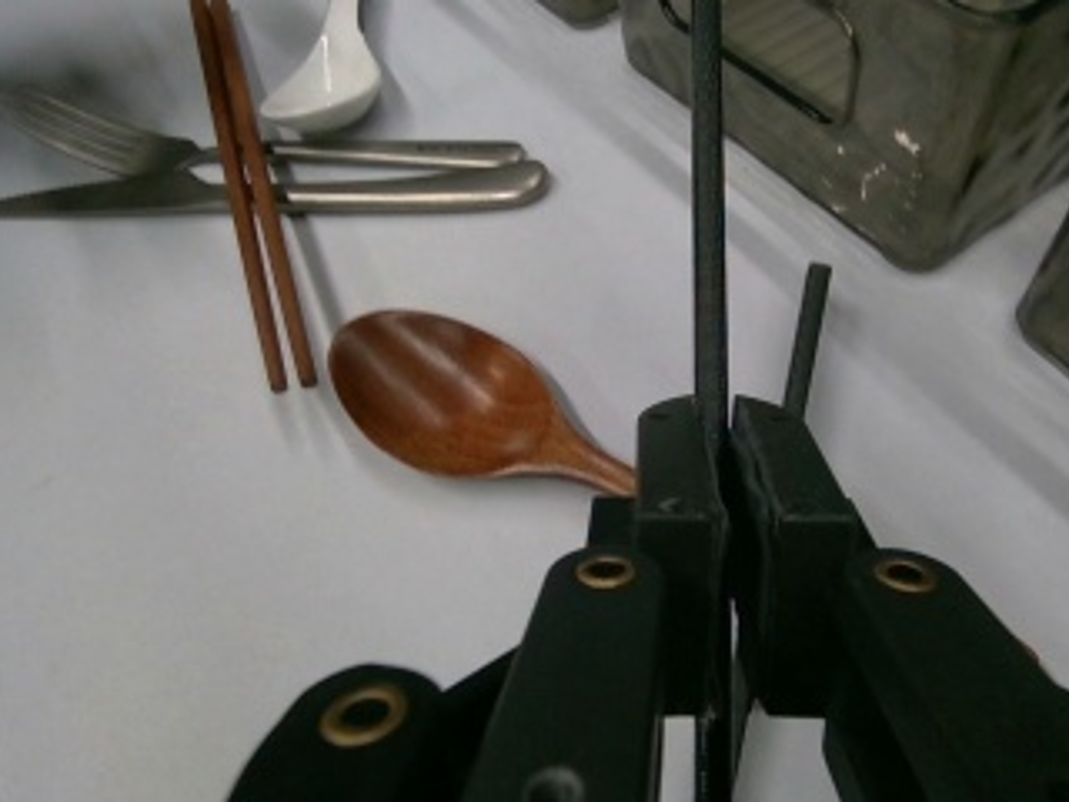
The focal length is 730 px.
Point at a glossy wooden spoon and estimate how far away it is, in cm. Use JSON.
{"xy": [445, 399], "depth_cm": 18.4}
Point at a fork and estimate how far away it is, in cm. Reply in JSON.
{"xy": [131, 152], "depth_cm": 27.7}
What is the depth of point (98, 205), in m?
0.26
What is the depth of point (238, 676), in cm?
16.9
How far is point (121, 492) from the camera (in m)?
0.20
